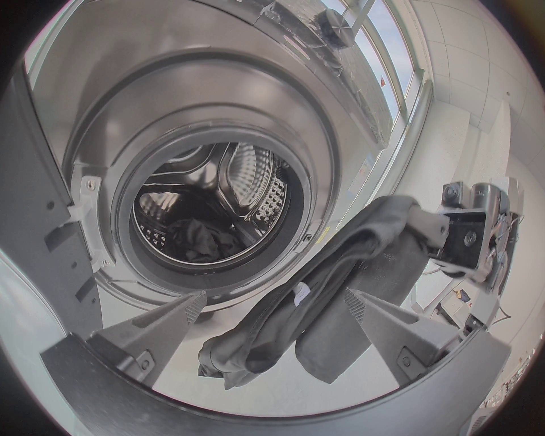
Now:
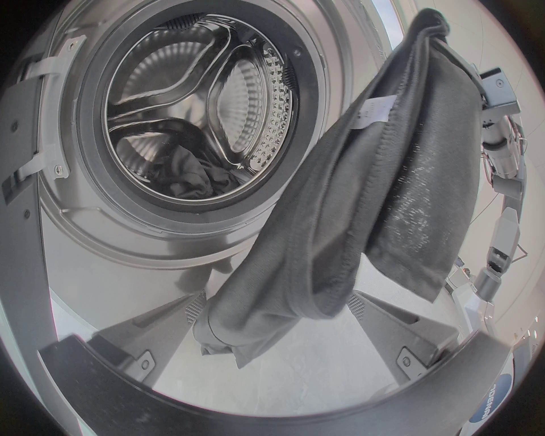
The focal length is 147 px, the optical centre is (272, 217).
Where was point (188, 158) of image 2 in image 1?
[200, 230]
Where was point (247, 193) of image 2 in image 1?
[249, 257]
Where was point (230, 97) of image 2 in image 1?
[238, 161]
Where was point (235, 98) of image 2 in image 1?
[243, 162]
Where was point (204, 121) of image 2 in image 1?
[215, 183]
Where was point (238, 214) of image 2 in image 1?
[236, 279]
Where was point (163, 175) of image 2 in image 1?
[179, 239]
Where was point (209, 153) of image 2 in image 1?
[218, 207]
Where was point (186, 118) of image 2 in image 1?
[200, 180]
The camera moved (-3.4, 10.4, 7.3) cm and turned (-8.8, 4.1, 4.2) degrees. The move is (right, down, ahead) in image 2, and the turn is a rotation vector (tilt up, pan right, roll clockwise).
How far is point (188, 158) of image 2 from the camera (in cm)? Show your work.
In image 1: (200, 230)
Lens distortion: too large to triangulate
Depth ≈ 25.4 cm
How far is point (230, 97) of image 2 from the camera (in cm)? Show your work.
In image 1: (238, 161)
Lens distortion: too large to triangulate
Depth ≈ 32.8 cm
